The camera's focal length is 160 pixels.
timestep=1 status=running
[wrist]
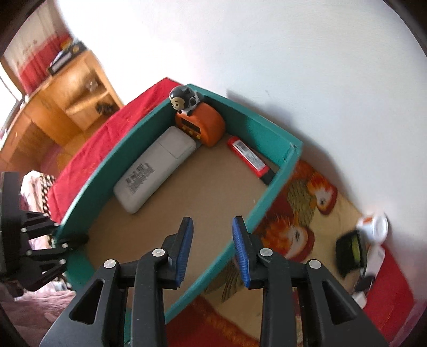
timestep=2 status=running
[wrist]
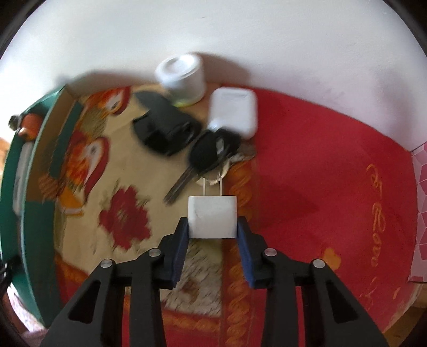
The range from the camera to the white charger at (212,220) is 11.1 centimetres.
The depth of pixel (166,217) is 13.7 centimetres.
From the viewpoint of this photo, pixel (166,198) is 14.1 centimetres away.
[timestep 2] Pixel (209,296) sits 11.9 centimetres from the camera.
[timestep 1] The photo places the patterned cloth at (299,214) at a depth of 19.8 centimetres.
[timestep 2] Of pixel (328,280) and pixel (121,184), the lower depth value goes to pixel (328,280).
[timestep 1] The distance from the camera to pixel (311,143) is 20.8 centimetres.
